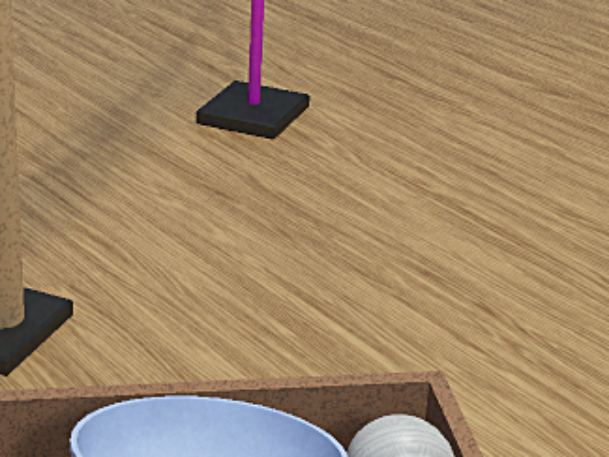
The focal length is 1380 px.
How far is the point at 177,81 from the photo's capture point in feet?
4.487

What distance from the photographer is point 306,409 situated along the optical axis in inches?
30.68

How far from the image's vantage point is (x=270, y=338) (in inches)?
37.62

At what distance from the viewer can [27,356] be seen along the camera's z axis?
0.911 meters

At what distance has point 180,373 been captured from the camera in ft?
2.985
